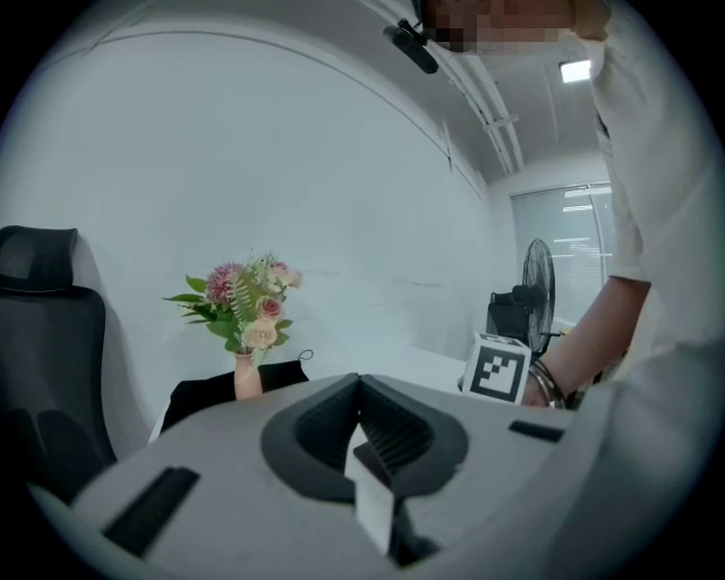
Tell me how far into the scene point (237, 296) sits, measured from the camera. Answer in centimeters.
The depth is 17.9cm.
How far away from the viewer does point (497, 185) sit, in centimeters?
Point (497, 185) sits about 196.4cm away.
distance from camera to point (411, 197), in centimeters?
Point (411, 197) sits about 82.4cm away.
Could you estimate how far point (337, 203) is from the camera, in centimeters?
Somewhere near 56.0cm.
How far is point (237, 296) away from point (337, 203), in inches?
Straight line: 19.6in.
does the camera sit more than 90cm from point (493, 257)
yes
